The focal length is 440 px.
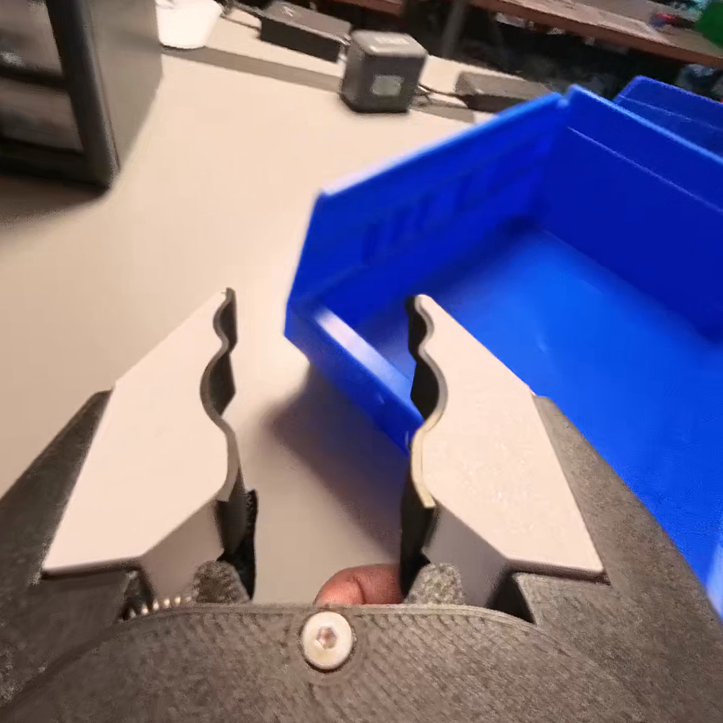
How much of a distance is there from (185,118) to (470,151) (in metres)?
0.261

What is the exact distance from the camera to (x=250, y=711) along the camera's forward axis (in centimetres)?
4.6

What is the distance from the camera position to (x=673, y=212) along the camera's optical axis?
33.5cm

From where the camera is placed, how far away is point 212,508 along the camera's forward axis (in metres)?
0.069

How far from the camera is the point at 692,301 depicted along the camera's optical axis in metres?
0.356

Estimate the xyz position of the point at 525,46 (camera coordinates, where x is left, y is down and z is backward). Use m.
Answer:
(-0.602, -1.184, -1.627)

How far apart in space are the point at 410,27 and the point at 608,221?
1523mm

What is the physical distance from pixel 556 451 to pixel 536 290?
28.2 centimetres

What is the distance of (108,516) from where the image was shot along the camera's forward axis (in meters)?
0.065

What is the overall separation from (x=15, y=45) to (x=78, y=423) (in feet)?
0.887

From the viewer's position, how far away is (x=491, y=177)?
0.301 metres

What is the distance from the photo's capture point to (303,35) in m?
0.487

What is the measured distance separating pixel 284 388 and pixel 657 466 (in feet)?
0.706

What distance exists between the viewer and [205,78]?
0.409 metres

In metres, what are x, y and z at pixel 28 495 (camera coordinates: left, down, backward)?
(0.054, 0.021, -0.067)

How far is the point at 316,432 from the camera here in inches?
8.88

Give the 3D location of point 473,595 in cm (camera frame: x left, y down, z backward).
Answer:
(-1.7, 3.6, -7.2)
